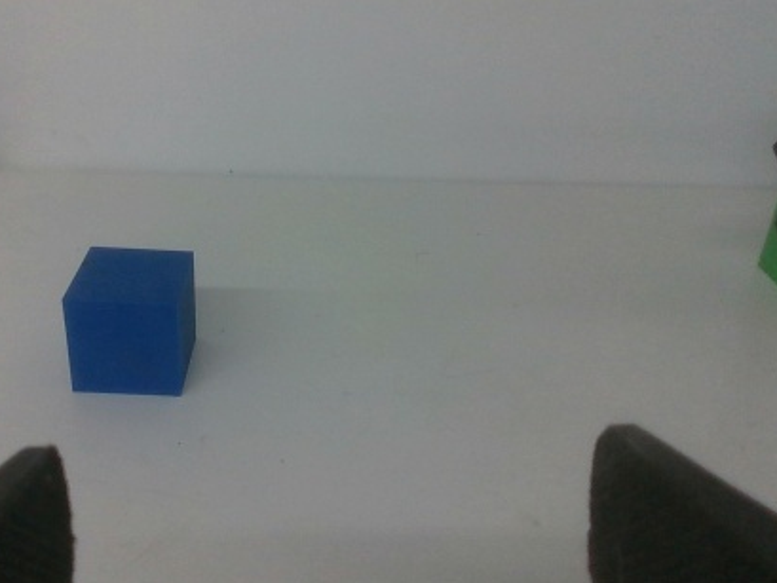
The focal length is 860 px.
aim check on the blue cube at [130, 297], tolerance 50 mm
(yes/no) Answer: no
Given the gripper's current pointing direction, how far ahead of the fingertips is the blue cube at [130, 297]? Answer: 25.5 cm
